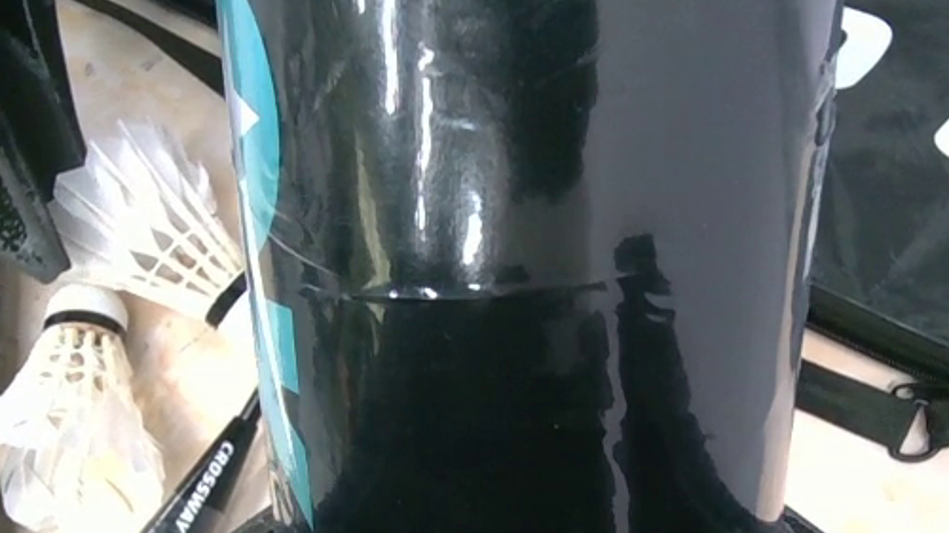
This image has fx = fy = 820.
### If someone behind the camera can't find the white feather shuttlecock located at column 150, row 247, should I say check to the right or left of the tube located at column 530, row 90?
Left

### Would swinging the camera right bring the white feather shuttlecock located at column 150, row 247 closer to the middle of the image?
No

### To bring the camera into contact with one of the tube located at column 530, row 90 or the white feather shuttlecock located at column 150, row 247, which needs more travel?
The white feather shuttlecock

